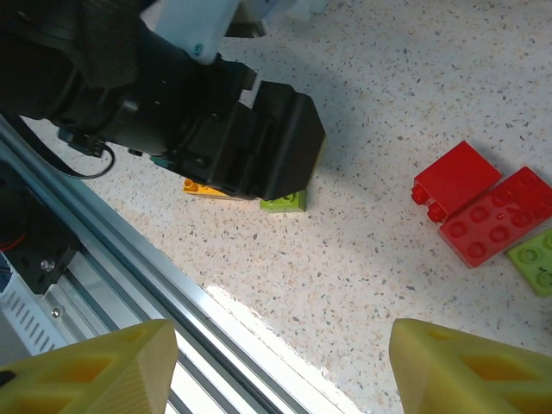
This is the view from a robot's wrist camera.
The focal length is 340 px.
Operator: Which side should the gripper move toward to increase its distance from the small red lego at pixel (x=516, y=206)?
[A] right
[B] left
Robot: B
Operator: Would moving right or moving left take the gripper toward the lime green brick at pixel (x=294, y=203)?
[A] right
[B] left
Robot: A
Operator: Would the fingertips overshoot the level of the small red lego at pixel (x=516, y=206) were the gripper moved 30 centimeters forward along its axis?
[A] Yes
[B] No
Robot: A
